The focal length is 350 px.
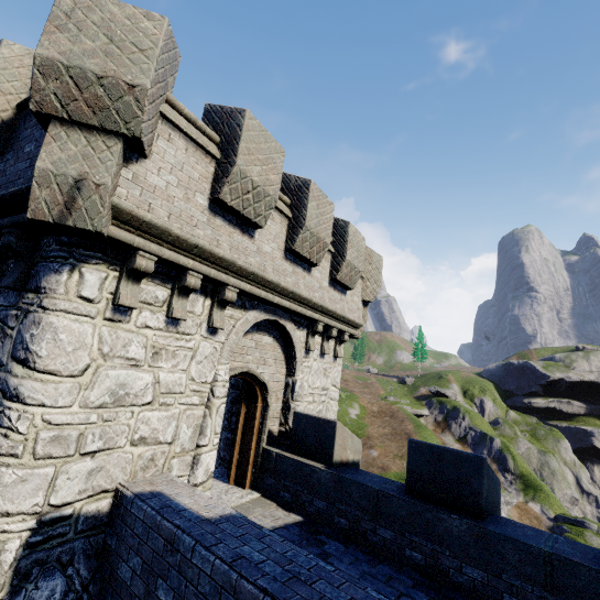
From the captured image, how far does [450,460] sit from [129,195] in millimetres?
6909

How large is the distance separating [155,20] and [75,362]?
190 inches

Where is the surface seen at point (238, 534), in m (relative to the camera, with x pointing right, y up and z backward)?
(-0.75, -2.84, -4.41)

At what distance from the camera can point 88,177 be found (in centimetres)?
442

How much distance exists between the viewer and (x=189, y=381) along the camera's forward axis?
6.61 meters

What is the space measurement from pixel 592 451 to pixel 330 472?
7091cm

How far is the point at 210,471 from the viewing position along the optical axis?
6.87m

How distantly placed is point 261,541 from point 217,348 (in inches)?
144

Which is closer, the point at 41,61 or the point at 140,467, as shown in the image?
the point at 41,61

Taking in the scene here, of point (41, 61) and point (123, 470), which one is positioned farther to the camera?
point (123, 470)

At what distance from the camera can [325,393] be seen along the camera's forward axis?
37.8 ft

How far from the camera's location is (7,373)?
4.70 m

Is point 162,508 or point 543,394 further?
point 543,394

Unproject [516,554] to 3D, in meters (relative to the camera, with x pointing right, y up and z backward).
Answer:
(3.20, -3.74, -5.42)

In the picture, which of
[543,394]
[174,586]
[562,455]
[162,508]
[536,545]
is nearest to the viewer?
[174,586]

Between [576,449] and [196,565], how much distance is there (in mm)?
74998

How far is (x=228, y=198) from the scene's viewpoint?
622cm

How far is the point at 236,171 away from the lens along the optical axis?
6117 mm

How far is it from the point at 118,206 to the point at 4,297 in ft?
8.01

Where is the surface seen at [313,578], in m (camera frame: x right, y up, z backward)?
(0.13, -2.83, -3.73)

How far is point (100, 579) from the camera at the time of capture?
201 inches

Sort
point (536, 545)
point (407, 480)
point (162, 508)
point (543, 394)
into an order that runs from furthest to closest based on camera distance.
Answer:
point (543, 394) → point (407, 480) → point (536, 545) → point (162, 508)

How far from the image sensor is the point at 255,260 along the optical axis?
7442mm
